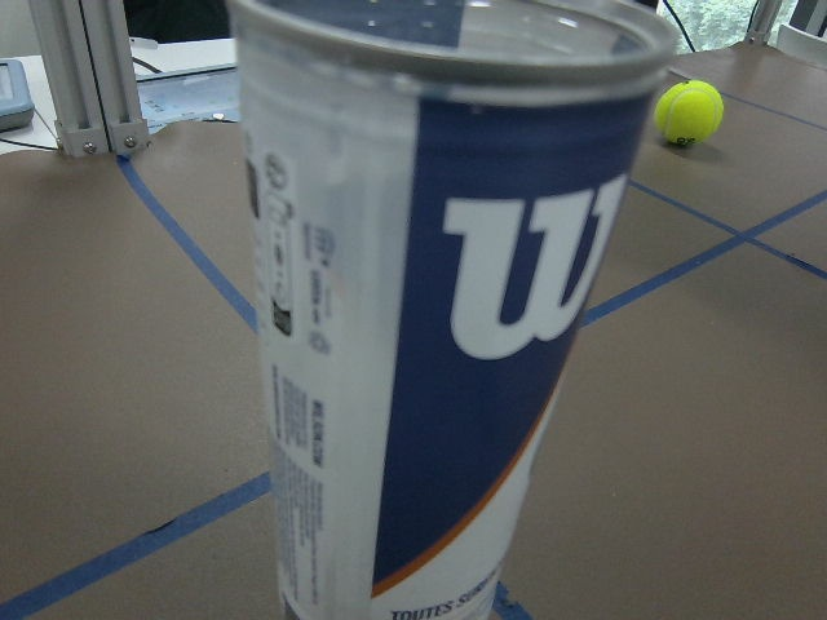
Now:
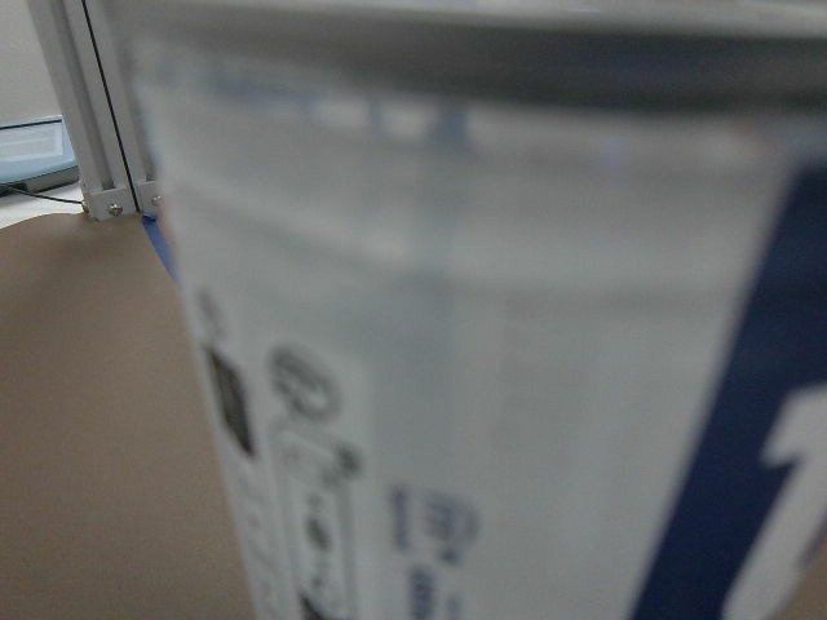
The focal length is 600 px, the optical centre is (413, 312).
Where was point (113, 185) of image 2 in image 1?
[88, 125]
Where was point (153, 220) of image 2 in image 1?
[127, 159]
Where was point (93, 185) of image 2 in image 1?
[70, 124]
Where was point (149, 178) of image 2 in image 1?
[123, 121]
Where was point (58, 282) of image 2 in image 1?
[43, 209]
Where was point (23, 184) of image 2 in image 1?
out of view
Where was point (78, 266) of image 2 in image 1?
[60, 197]
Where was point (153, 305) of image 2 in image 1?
[136, 232]
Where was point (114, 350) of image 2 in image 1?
[105, 267]
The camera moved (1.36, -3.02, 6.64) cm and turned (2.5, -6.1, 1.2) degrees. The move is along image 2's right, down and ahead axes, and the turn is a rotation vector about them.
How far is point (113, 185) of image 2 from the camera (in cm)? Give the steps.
Match in image 1: (88, 125)
Lens distortion: small
Corrected for the turn = (88, 125) rotated by (-2.5, 6.1, -1.2) degrees = (166, 168)
Disparity in x = 166 - 113 = 53 px
Pixels from centre = 166 - 413 = -247 px
Depth = (focal length · move right - pixels from centre · move ahead) / disparity = (600 · 1.36 - (-247) · 6.64) / 53 = (816 - (-1640.08)) / 53 = 2456.08 / 53 = 46.3 cm
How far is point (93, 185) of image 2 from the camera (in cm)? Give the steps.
Match in image 1: (70, 124)
Lens distortion: small
Corrected for the turn = (70, 124) rotated by (-2.5, 6.1, -1.2) degrees = (150, 167)
Disparity in x = 150 - 93 = 57 px
Pixels from centre = 150 - 413 = -263 px
Depth = (focal length · move right - pixels from centre · move ahead) / disparity = (600 · 1.36 - (-263) · 6.64) / 57 = (816 - (-1746.32)) / 57 = 2562.32 / 57 = 45.0 cm
